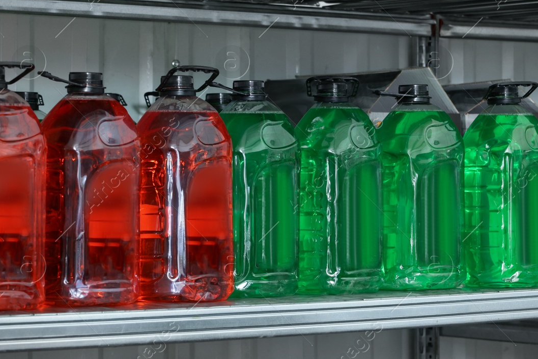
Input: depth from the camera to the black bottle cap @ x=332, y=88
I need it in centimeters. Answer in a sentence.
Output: Along the camera's viewing axis, the black bottle cap @ x=332, y=88 is 162.2 cm out.
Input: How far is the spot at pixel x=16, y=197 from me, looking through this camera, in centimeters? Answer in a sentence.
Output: The distance between the lens and the spot at pixel x=16, y=197 is 143.8 cm.
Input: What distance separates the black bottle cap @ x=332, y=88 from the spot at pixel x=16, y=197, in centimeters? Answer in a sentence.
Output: The segment joining the black bottle cap @ x=332, y=88 and the spot at pixel x=16, y=197 has a length of 48.4 cm.
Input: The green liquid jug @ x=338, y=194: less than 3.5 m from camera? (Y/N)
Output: Y
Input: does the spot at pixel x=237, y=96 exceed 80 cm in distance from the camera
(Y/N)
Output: Y
